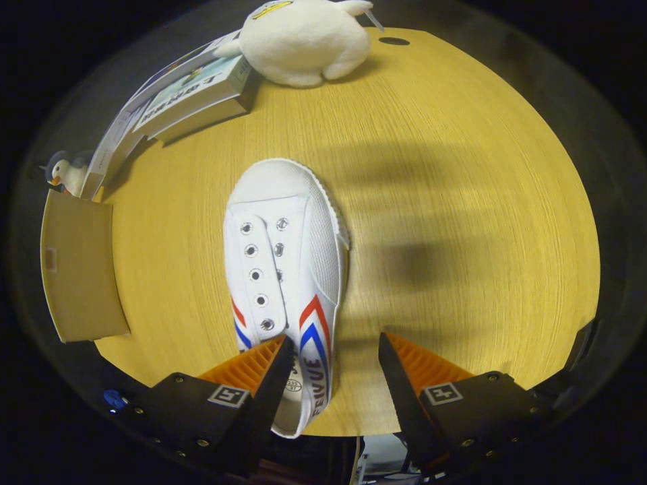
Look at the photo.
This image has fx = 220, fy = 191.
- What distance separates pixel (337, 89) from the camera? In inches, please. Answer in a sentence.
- The estimated depth of pixel (337, 89) from the camera is 7.6 inches.
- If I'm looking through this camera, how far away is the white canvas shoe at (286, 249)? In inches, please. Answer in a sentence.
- Along the camera's viewing axis, the white canvas shoe at (286, 249) is 5.4 inches out.
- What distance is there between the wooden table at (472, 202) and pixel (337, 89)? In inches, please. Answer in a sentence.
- A straight line from the wooden table at (472, 202) to pixel (337, 89) would be 7.9 inches long.
